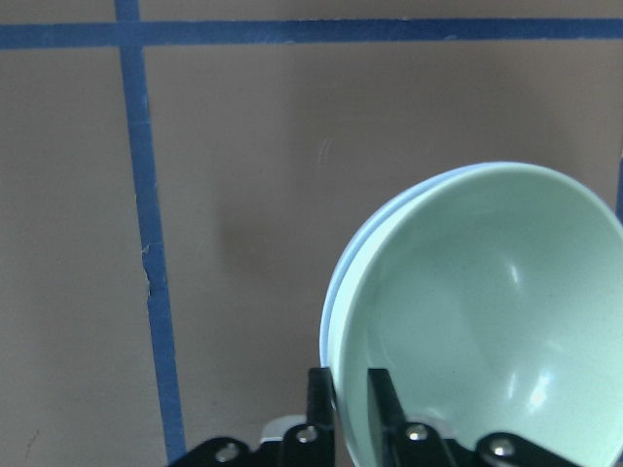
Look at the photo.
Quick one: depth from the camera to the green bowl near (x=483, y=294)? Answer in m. about 0.220 m
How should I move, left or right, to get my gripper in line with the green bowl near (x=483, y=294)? right
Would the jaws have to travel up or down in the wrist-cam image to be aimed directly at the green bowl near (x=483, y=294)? up
